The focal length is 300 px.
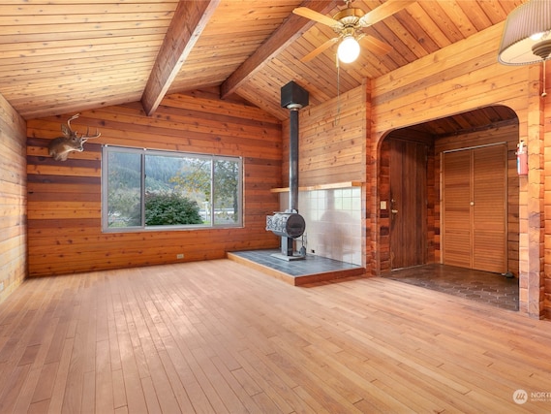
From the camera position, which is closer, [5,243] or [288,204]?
[5,243]

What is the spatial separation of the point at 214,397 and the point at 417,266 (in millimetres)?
4663

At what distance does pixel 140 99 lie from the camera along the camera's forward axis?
5332 mm

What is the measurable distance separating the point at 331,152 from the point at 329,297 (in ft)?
9.22

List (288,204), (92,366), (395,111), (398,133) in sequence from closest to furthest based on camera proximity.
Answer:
(92,366), (395,111), (398,133), (288,204)

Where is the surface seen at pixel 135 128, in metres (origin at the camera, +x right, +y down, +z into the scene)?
(-2.52, -1.41, 5.38)

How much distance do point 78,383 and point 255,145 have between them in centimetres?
534

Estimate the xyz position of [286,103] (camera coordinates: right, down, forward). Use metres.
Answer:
(0.19, -1.84, 5.31)

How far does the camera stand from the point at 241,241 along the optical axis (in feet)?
20.8

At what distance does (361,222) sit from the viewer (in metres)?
4.80

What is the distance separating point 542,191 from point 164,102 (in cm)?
570

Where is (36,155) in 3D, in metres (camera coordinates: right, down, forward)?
(-3.70, -0.79, 4.63)

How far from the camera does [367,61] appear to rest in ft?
14.3

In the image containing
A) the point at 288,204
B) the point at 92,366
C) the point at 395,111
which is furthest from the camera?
the point at 288,204

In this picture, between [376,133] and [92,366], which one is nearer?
[92,366]

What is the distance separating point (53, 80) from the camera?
350cm

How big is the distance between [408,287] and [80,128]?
5.60 meters

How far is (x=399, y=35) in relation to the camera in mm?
3710

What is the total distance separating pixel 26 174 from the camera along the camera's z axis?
4.55 m

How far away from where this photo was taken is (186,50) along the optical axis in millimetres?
3086

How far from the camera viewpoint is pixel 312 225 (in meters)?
5.92

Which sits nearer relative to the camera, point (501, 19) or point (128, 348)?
point (128, 348)

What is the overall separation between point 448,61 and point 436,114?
624 mm
